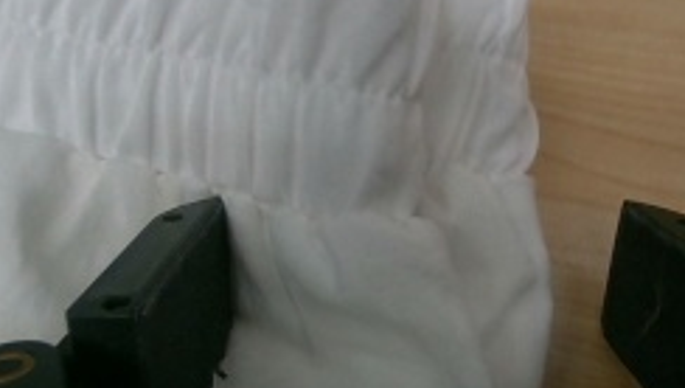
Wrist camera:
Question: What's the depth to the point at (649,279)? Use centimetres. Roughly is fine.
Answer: That's 8 cm.

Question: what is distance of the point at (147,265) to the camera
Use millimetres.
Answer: Its depth is about 75 mm.

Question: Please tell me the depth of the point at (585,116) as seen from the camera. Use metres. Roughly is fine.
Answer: Approximately 0.12 m.

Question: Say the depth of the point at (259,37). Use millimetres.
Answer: Around 107 mm.

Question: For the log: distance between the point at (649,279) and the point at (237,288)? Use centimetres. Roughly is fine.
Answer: Somewhere around 6 cm.

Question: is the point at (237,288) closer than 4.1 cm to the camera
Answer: no

